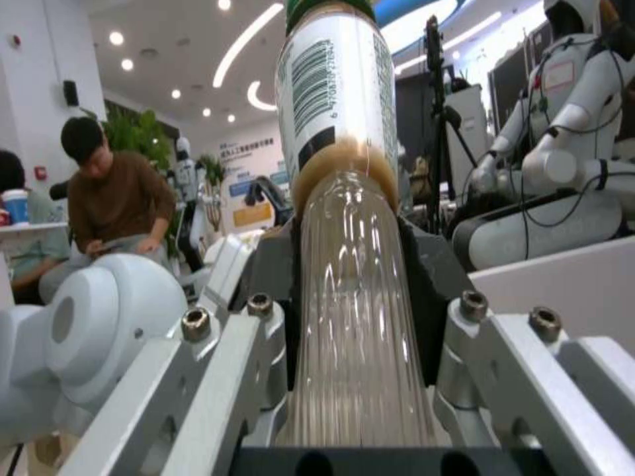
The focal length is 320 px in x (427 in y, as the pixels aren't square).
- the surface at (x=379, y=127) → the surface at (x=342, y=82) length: 0.019 m
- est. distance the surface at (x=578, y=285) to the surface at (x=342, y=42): 0.657 m
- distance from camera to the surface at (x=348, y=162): 0.122 m
